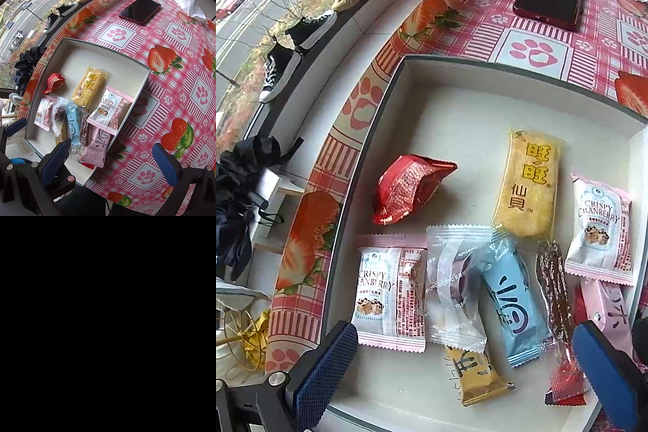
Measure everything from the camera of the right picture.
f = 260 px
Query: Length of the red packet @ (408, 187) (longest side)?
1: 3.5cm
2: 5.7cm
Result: 2
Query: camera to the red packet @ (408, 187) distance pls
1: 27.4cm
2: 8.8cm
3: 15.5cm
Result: 3
